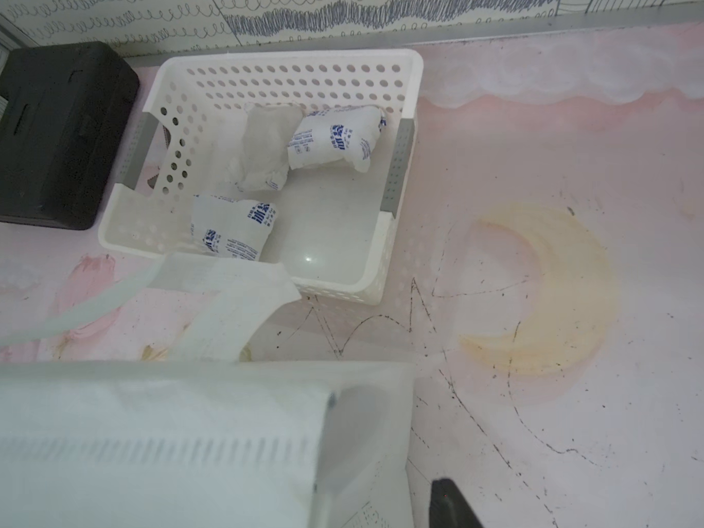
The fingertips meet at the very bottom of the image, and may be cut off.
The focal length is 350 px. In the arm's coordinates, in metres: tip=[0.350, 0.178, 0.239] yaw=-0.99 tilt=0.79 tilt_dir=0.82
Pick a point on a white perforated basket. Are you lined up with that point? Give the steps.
White perforated basket: pixel (338, 207)
Going straight down, the gripper lands at: (429, 442)
Gap right in the picture ≈ -0.088 m
Gap up in the picture ≈ 0.224 m
Picture right, in the arm's axes = (cos(yaw), sin(yaw)) = (cos(-0.99), sin(-0.99)) = (0.549, -0.836)
Picture up, in the arm's axes = (-sin(yaw), cos(yaw)) = (0.836, 0.549)
Move = gap right × picture right + gap up × picture up = -0.088 × (0.549, -0.836) + 0.224 × (0.836, 0.549) = (0.139, 0.197) m
Goal = tip + move = (0.350, 0.178) + (0.139, 0.197) = (0.489, 0.375) m
Distance to move = √(0.139² + 0.197²) = 0.241 m
Lined up (within 0.02 m)? 0.241 ≥ 0.02, so no
